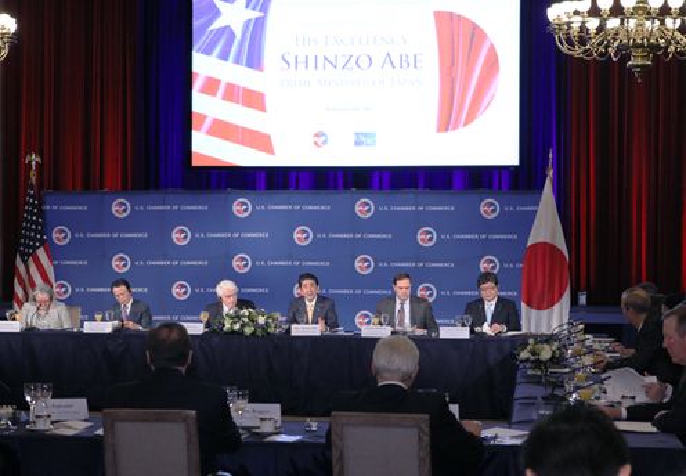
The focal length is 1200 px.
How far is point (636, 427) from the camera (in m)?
4.738
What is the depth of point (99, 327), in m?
8.602
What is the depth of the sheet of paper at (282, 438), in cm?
476.2
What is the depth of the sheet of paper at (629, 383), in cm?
557.4
